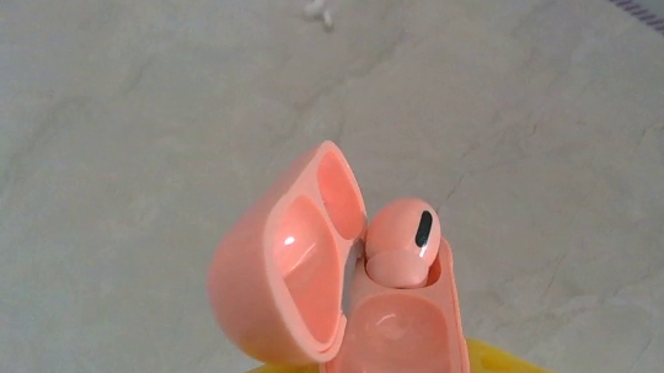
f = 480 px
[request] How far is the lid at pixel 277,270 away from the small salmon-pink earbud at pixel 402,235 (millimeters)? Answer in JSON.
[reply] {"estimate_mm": 37}
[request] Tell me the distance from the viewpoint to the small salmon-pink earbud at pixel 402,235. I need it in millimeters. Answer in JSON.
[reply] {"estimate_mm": 91}
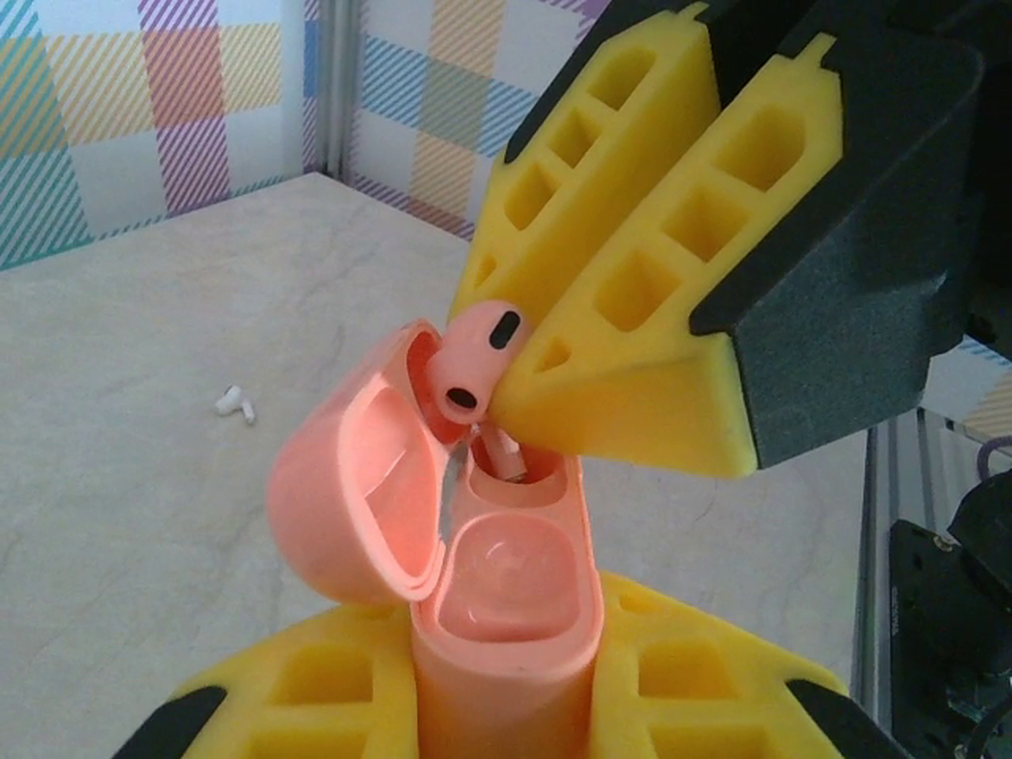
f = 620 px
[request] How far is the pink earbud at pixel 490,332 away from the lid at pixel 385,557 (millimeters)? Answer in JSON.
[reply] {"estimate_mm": 46}
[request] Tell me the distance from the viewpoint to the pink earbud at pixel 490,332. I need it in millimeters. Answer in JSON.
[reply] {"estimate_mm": 96}
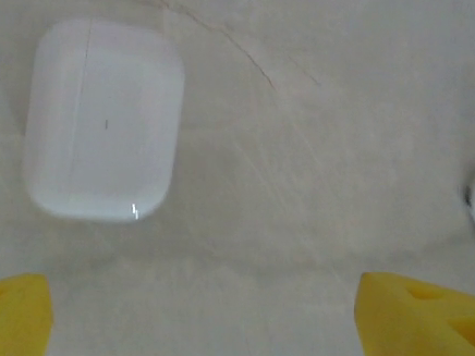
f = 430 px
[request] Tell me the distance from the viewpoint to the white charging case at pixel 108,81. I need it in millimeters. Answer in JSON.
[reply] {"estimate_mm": 121}
